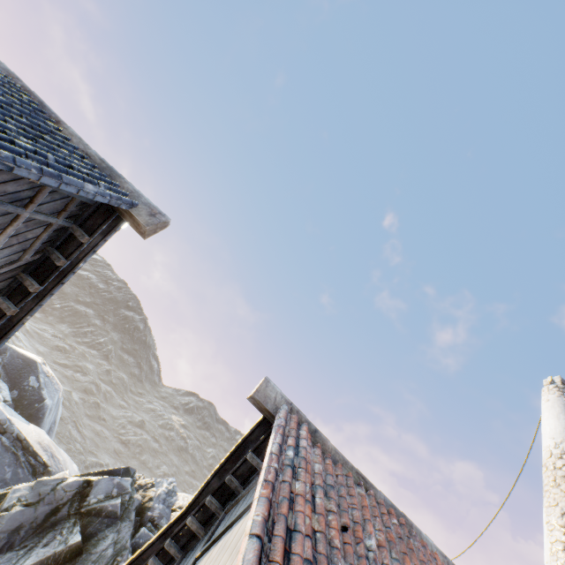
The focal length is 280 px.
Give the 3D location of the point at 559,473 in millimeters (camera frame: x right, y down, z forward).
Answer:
(5916, 4086, 6039)

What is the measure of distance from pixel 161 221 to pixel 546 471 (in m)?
9.38

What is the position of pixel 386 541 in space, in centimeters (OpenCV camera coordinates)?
(120, 299, 326)

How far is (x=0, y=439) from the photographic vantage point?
9.94m

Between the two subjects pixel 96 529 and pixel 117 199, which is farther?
pixel 96 529

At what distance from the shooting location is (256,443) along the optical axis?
13.1 feet

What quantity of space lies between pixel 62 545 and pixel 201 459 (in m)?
83.6

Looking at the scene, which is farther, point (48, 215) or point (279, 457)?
point (48, 215)

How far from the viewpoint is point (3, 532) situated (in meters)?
6.97

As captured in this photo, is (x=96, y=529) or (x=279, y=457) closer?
(x=279, y=457)

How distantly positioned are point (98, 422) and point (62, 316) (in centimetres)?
3642

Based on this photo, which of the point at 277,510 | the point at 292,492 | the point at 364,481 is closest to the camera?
the point at 277,510

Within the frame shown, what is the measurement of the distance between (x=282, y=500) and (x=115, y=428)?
63784mm

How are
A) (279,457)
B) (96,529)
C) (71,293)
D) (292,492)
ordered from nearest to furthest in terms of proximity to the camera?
(292,492) → (279,457) → (96,529) → (71,293)

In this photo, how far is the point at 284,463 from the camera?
2945 mm

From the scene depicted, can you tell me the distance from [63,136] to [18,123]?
703 mm

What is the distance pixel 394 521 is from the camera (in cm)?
369

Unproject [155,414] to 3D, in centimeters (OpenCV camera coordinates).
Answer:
(-3310, 3448, 7381)

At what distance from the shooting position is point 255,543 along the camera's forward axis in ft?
6.30

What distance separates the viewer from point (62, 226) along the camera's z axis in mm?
3699

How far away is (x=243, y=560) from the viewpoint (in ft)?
5.92

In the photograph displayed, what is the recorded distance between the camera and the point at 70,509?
7906mm

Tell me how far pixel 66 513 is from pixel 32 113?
390 inches
